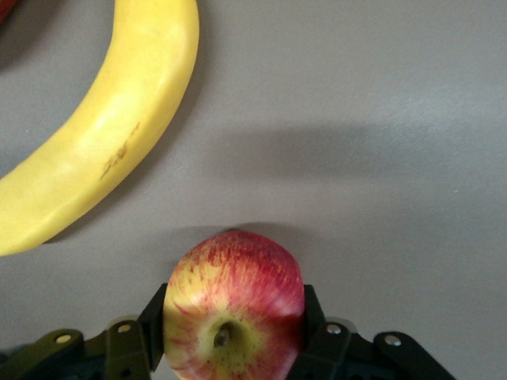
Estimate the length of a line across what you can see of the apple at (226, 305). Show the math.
Physical size ≈ 5.9 cm
Edge pixels: (164, 305), (303, 305)
Size in pixels = 303 - 164 = 139 px
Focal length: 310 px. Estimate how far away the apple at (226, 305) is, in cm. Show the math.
Depth = focal length * physical size / size in pixels = 310 * 5.9 / 139 = 13.2 cm
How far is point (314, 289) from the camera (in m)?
0.191
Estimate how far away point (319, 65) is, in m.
0.172
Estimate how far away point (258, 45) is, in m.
0.170
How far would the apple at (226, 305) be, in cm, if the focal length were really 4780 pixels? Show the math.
Depth = focal length * physical size / size in pixels = 4780 * 5.9 / 139 = 202.9 cm
